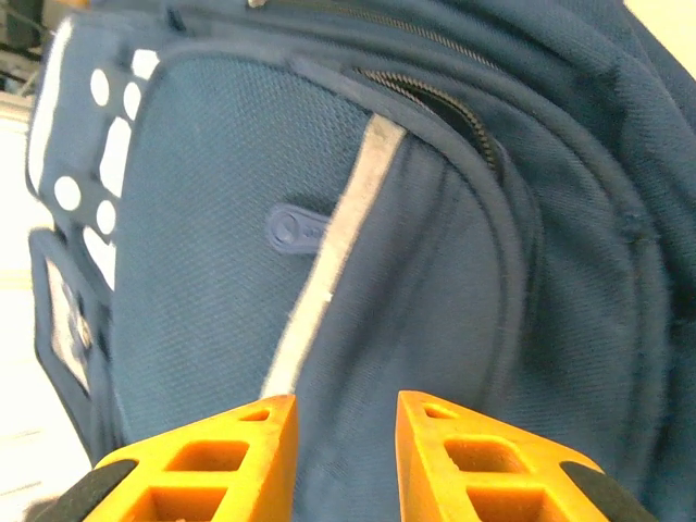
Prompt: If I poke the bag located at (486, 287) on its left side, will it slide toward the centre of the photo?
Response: no

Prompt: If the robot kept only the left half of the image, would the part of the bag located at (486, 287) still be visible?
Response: no

